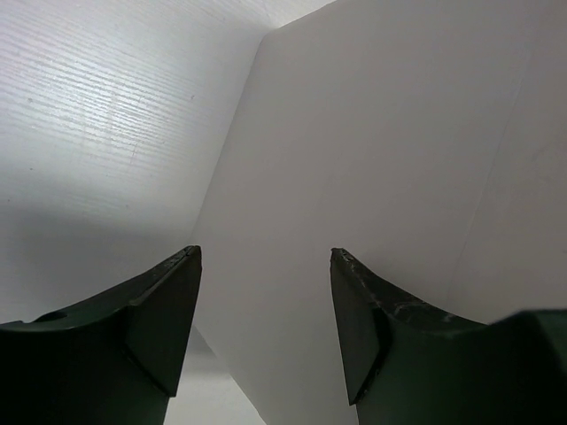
Distance of point 315,390 from the lens? A rough figure will do. Tell me briefly.
Answer:
The depth of point 315,390 is 16 cm.
Need the farther of point 432,209 and point 226,155 from the camera. Tell me briefly.
Answer:
Comparing point 432,209 with point 226,155, the object at greater depth is point 226,155.
What's the range from the camera to point 44,133? A rough figure will do. Tell me briefly.
Answer:
Along the camera's viewing axis, point 44,133 is 24 cm out.
Let me know the depth of point 467,205. A rough figure will do. Tell me briefly.
Answer:
The distance between the lens and point 467,205 is 12 cm.
Which is the closer of the two, point 368,158 or point 19,121? Tell me briefly.
Answer:
Between point 368,158 and point 19,121, the one closer to the camera is point 368,158.
What is the true 3D distance from point 467,205 to point 19,121? A rough figure will do. Tell me briefly.
Answer:
distance from point 467,205 to point 19,121 is roughly 27 cm
